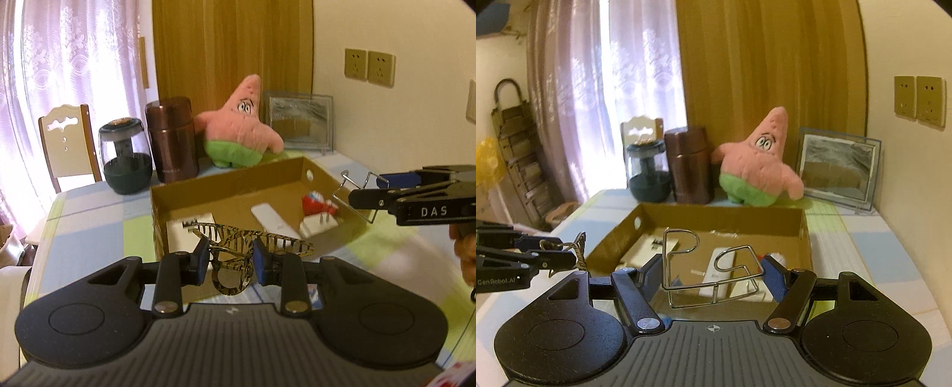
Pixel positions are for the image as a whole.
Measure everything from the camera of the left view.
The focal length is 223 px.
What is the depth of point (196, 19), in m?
0.43
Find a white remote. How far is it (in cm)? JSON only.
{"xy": [272, 220], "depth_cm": 39.2}
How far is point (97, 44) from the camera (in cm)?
92.1
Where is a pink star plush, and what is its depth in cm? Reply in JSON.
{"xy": [241, 124], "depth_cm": 50.6}
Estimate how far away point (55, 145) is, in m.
0.91
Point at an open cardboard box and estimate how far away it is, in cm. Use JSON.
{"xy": [226, 178], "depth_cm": 44.1}
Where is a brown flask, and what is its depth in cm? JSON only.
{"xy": [172, 139], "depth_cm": 47.5}
